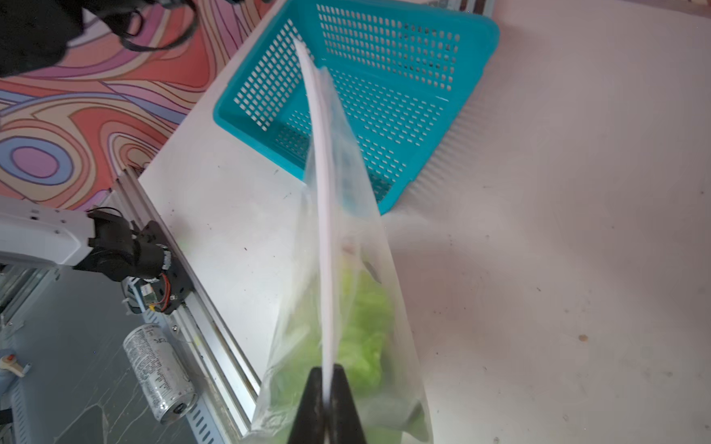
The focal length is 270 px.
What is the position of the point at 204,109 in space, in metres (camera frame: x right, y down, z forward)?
(-0.354, -0.246, 0.603)

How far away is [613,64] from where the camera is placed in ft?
1.269

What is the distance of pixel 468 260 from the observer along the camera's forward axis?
36.0cm

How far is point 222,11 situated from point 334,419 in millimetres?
820

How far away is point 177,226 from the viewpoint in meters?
0.520

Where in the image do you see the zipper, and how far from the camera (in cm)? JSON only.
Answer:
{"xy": [323, 236], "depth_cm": 9.1}

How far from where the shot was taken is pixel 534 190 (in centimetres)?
36.5

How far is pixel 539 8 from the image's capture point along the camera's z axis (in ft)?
1.444

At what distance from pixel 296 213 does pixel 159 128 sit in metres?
0.490

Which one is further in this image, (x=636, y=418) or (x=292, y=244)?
(x=292, y=244)

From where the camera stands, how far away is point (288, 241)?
0.439 meters

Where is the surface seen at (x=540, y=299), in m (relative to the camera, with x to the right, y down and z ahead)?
(0.205, 0.082, 0.328)

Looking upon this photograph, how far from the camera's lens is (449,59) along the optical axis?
385mm

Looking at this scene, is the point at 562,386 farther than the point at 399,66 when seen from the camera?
No

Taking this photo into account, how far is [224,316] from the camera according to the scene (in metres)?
0.432

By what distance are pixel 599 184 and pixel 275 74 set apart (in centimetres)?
49.5

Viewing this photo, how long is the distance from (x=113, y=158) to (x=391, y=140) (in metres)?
0.663

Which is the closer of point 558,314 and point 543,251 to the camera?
point 558,314
